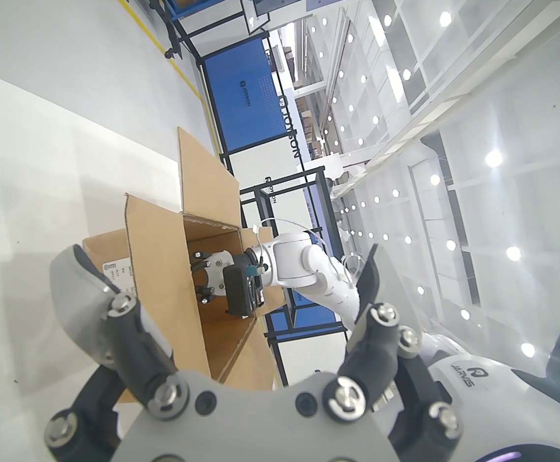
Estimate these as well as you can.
Along the camera's viewing axis, pixel [459, 136] is 13.9ft out.
Of pixel [319, 45] and pixel [144, 195], the one with the larger depth is pixel [319, 45].
From the camera's viewpoint, the closer of pixel [498, 85] and pixel [495, 343] is pixel [498, 85].
